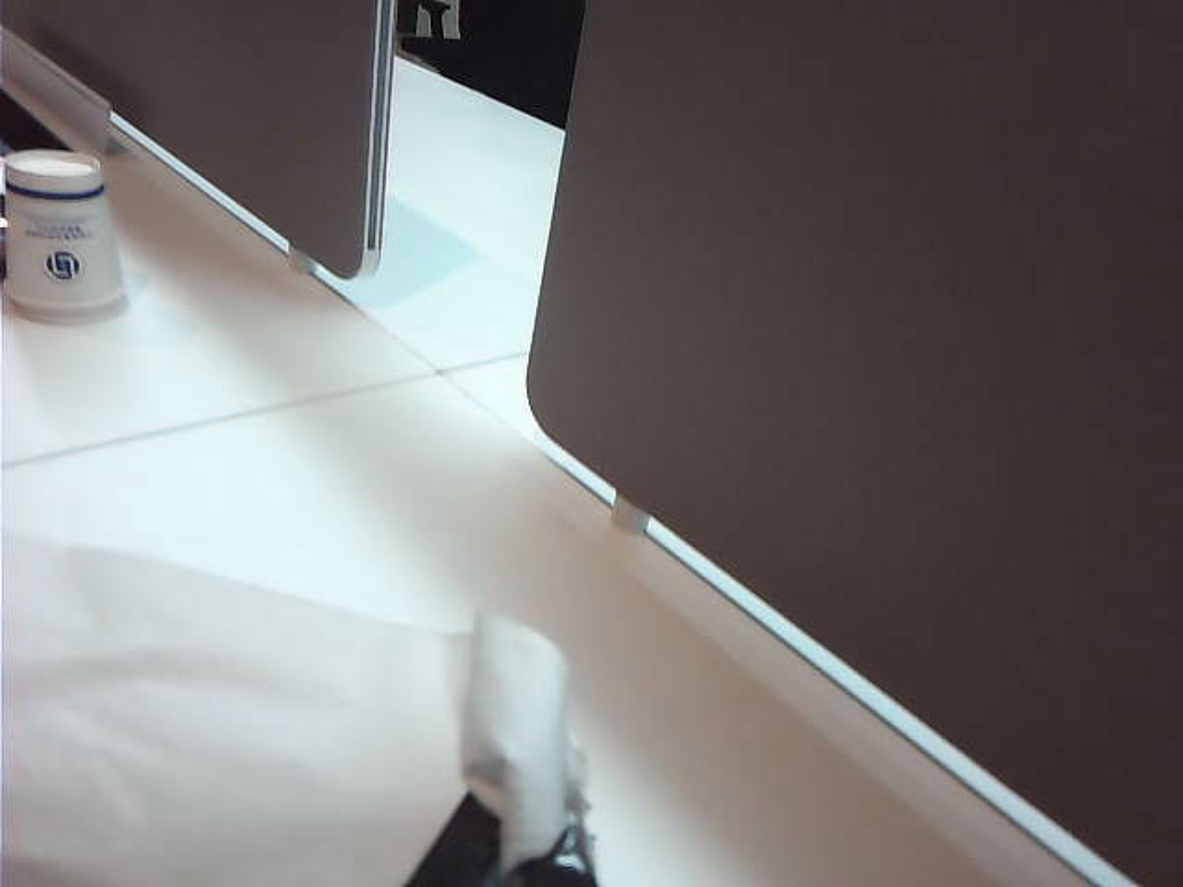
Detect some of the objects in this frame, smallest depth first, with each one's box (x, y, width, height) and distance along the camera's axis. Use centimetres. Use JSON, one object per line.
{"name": "dark gray divider panel", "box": [529, 0, 654, 883], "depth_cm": 34.1}
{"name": "white paper cup", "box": [4, 150, 122, 172], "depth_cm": 54.9}
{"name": "dark gray divider panel", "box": [4, 0, 388, 277], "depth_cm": 67.7}

